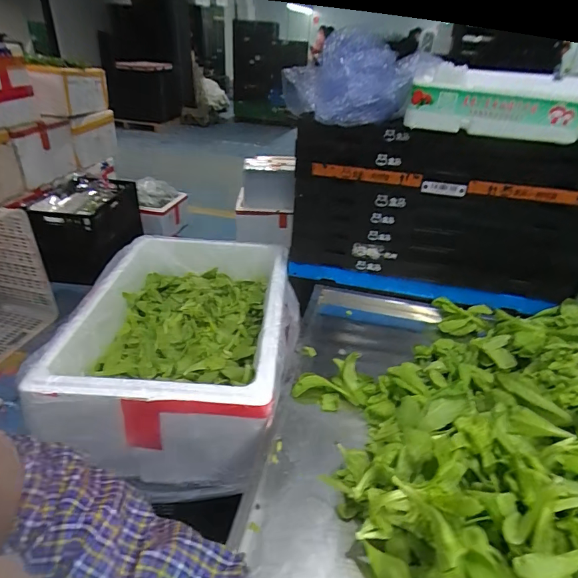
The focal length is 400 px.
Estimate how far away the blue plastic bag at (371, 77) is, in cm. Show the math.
Endpoints: (283, 69), (406, 106)
Real size ≈ 24.5 cm
Size in the image = √((406 − 283)² + (106 − 69)²) = 128 px
Distance from the camera = focal length × real size ÷ size in the image = 400 × 24.5 ÷ 128 = 76.6 cm
